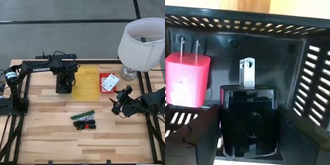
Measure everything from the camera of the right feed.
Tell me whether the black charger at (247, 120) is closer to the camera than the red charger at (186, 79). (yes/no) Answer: yes
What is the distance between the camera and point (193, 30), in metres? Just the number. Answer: 0.142
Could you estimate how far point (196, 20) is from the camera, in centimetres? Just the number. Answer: 10.6
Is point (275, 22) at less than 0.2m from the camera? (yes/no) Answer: yes
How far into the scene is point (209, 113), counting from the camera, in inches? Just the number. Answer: 3.4
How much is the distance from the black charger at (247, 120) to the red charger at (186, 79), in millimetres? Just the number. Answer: 65
